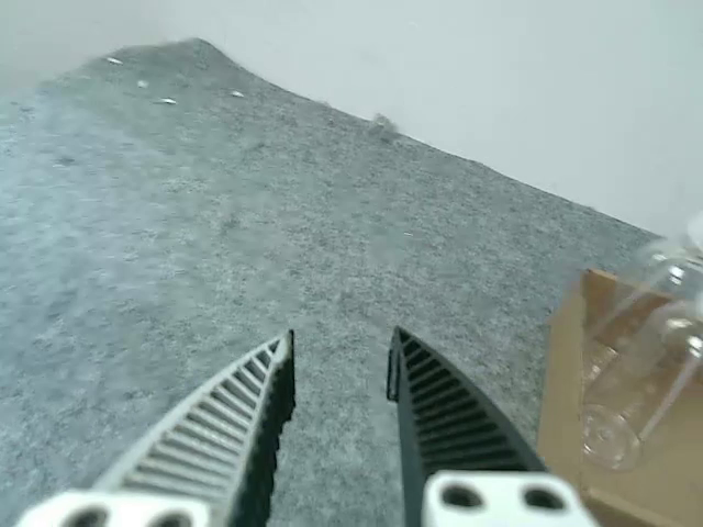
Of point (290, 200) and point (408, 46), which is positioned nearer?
point (290, 200)

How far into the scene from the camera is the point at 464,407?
0.100 metres

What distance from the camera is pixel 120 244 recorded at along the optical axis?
285 mm

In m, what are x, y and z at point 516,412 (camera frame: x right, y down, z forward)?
(0.083, 0.072, 0.247)

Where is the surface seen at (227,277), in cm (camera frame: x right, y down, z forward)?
(-6.9, 0.5, 27.9)

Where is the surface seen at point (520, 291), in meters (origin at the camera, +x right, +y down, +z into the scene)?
(0.103, 0.014, 0.301)

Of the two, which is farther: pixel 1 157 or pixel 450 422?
pixel 1 157

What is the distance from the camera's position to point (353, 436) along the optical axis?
0.228 m

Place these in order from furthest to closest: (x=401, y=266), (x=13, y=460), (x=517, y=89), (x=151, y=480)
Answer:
(x=517, y=89)
(x=401, y=266)
(x=13, y=460)
(x=151, y=480)

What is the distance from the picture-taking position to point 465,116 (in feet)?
1.615

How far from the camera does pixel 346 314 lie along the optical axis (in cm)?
27.3

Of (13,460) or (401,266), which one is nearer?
(13,460)

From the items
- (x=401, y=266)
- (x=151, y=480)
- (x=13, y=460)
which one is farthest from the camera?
(x=401, y=266)

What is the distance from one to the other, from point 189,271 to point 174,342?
46mm

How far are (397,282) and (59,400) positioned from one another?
0.592ft

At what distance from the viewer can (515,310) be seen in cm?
29.1

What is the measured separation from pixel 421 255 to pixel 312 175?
9.9 cm

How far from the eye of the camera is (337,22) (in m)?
0.495

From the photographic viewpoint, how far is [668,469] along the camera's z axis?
9.83 inches

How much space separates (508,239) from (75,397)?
0.269 m

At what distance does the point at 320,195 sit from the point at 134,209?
4.59 inches

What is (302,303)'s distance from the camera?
0.898ft
